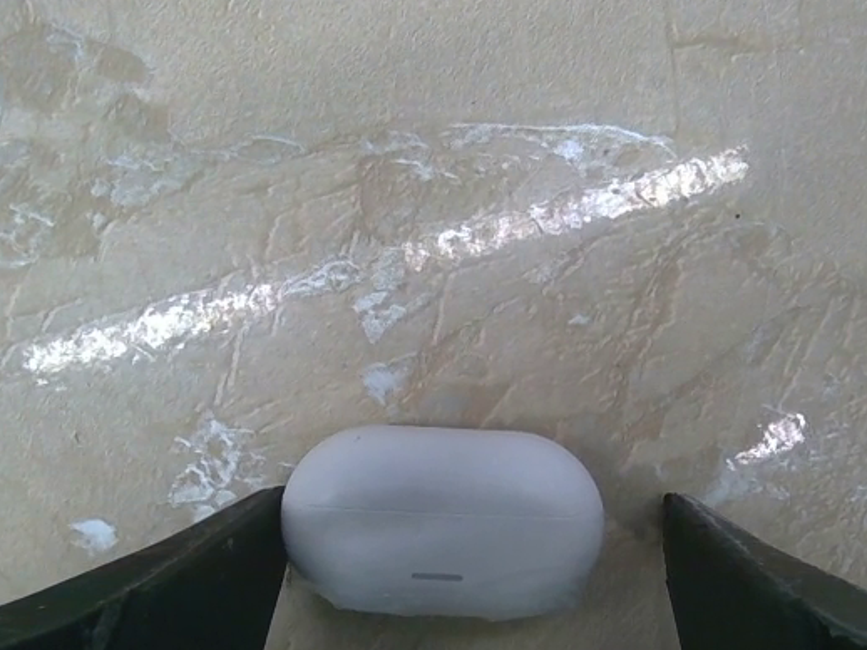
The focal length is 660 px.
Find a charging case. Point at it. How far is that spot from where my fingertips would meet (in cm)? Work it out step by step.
Where the fingertips would meet: at (473, 510), depth ≈ 14.8 cm
Charging case: at (444, 541), depth ≈ 12.9 cm
Ahead = object depth − fingertip depth = 12.9 − 14.8 = -1.9 cm
Right of the fingertips ≈ -0.5 cm
Down from the fingertips ≈ 0.3 cm
Distance = √(ahead² + right² + down²) = √((-1.9)² + (-0.5)² + 0.3²) = 2.0 cm
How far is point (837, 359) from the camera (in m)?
0.150
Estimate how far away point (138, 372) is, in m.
0.149
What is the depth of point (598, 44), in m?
0.143
